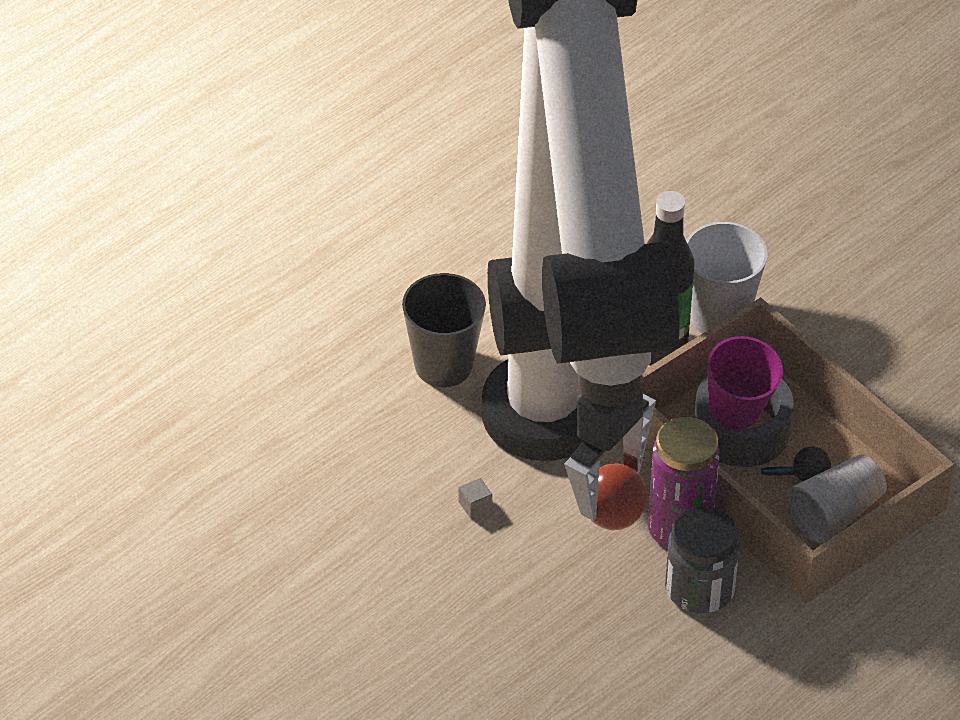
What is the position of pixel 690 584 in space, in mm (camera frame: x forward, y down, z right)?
(3923, 229, 215)

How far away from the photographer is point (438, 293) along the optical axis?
4.150 metres

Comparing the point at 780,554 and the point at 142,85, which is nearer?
the point at 780,554

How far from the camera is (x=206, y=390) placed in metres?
4.154

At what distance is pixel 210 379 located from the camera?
4.164 metres

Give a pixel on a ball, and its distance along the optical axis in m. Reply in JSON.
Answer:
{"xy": [810, 462], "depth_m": 4.040}

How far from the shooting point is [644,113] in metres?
4.440

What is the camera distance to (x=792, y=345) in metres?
4.133

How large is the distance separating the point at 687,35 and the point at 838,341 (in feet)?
1.646

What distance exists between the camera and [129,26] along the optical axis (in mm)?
4525

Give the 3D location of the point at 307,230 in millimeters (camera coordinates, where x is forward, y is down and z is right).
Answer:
(4312, -145, -193)

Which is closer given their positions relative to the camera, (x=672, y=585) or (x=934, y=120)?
(x=672, y=585)

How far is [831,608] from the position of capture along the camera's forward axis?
156.24 inches

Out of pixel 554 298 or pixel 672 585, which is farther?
pixel 672 585

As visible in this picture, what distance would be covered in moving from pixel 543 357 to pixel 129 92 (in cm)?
71.8

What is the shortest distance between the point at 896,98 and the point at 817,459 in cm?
59.9

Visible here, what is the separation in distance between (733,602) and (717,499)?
4.53 inches

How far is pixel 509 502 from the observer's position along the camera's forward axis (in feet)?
13.308
